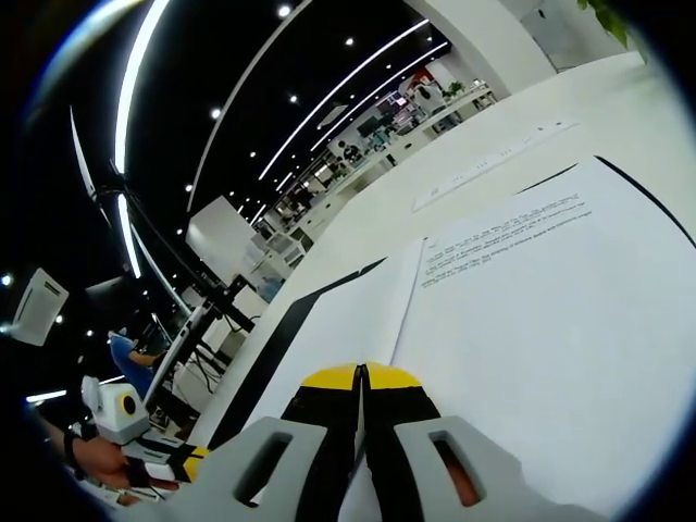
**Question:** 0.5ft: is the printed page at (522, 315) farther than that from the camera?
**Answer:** No.

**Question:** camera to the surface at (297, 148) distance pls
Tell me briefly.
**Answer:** Somewhere near 17.3ft.

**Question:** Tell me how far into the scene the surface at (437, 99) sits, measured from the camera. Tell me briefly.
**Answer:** Estimated at 10.3ft.

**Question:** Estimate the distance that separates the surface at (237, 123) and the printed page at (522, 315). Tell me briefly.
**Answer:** roughly 14.5ft

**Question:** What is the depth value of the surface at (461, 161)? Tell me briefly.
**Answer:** It's 1.1ft away.

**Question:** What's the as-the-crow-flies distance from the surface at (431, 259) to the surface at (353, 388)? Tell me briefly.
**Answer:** Around 0.4ft, point to point.

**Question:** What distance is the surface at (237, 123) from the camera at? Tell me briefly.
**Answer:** Somewhere near 9.9ft.

